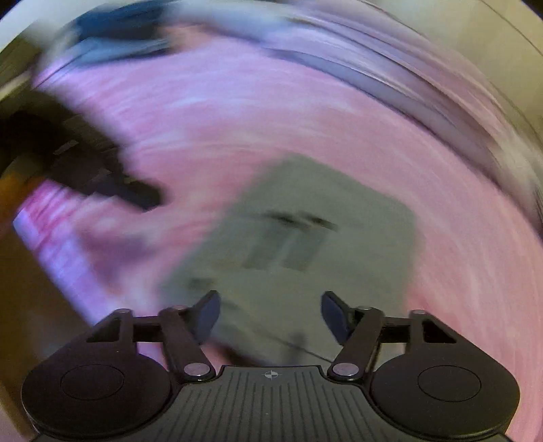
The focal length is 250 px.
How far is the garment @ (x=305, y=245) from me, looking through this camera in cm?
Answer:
26.0 centimeters
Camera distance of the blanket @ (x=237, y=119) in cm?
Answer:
38.1 centimeters
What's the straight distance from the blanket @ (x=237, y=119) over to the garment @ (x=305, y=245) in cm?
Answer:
25.0 centimeters
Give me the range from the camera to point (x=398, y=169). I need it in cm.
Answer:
41.9 centimeters
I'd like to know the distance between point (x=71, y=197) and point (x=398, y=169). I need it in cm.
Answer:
51.8 centimeters
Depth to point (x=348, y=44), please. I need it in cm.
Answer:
55.1 centimeters
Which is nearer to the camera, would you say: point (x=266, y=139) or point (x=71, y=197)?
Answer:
Point (x=71, y=197)
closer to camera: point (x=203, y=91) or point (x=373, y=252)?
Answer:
Point (x=373, y=252)
